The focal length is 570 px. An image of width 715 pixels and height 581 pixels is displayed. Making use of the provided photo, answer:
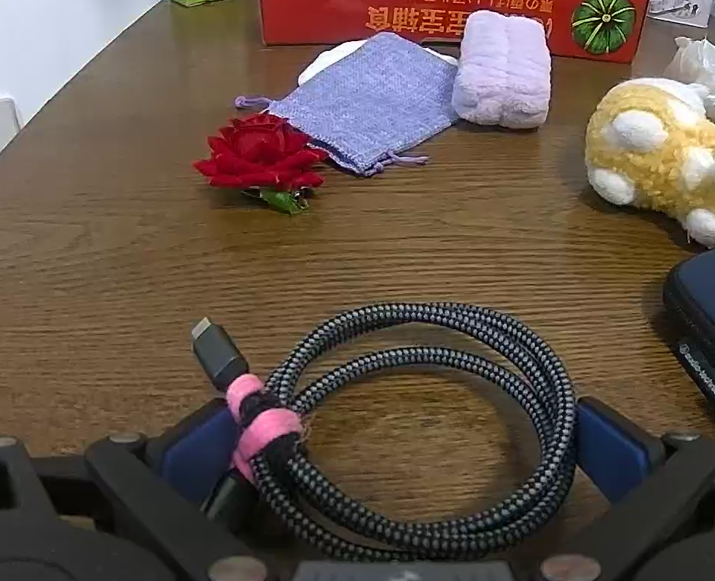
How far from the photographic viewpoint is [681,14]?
57.8cm

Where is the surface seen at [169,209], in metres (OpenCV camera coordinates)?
(-0.091, -0.038, 0.263)

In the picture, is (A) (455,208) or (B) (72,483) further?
(A) (455,208)

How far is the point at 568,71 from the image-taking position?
0.403 metres

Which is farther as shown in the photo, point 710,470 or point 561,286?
point 561,286

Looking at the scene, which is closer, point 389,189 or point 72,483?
point 72,483

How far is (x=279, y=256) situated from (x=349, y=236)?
1.27 inches

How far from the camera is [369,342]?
19.4cm

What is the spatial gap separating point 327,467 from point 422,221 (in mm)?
128

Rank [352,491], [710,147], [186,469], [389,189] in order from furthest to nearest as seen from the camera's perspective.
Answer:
[389,189]
[710,147]
[352,491]
[186,469]

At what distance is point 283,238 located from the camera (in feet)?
0.802

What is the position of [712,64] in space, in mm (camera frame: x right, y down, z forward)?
(239, -153, 308)

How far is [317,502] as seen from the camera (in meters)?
0.126

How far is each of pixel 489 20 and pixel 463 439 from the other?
10.45 inches

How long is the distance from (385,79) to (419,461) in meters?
0.261

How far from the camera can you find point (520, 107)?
295 millimetres

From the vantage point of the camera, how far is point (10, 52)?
74.8cm

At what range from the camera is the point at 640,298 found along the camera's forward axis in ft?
0.697

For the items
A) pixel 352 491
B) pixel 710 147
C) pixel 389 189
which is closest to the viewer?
pixel 352 491

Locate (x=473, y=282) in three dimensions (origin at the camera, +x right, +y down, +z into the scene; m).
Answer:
(0.046, -0.003, 0.222)

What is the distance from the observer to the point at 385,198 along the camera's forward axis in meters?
0.267

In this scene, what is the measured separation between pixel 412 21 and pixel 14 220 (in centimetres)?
32.8

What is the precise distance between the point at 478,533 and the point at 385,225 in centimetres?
15.8
